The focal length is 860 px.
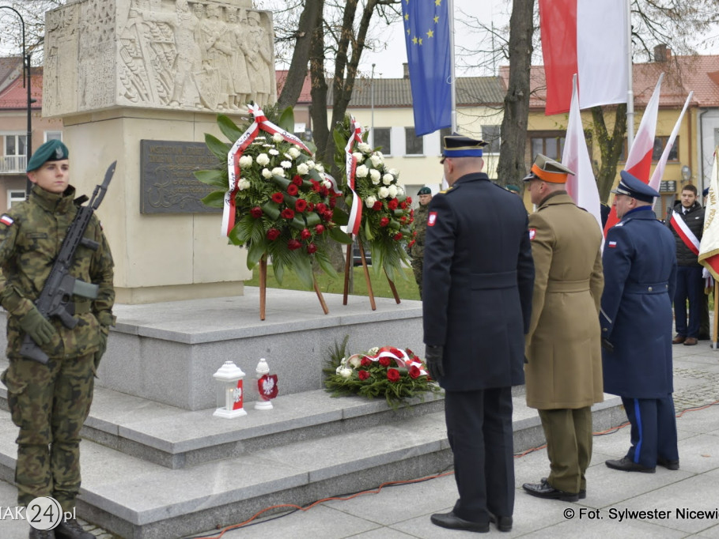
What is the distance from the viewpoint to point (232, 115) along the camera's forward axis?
8.90 m

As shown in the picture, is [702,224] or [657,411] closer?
[657,411]

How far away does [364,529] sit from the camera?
4.95 metres

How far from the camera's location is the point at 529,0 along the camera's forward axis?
15.7 metres

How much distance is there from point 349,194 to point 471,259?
3.09 m

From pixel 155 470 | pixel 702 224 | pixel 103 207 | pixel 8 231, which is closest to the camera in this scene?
pixel 8 231

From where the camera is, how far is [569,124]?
8023 mm

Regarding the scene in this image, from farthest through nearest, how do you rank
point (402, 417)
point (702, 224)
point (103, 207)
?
point (702, 224) → point (103, 207) → point (402, 417)

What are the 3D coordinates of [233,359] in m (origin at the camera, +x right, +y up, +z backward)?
(-0.95, -0.68, -6.49)

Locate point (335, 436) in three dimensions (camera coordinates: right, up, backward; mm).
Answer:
(-171, -1205, -6221)

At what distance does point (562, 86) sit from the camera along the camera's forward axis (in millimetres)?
11197

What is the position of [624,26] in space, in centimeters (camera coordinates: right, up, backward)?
(332, 304, -1086)

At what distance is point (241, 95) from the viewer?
8.89 meters

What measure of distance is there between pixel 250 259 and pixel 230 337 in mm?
952

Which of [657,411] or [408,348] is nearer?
[657,411]

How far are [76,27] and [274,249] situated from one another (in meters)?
3.27

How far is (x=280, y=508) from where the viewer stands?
5236 mm

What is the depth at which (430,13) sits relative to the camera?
460 inches

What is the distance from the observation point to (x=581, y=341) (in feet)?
18.1

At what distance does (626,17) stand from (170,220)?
6340mm

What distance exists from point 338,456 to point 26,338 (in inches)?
87.7

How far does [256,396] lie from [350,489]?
1.23 meters
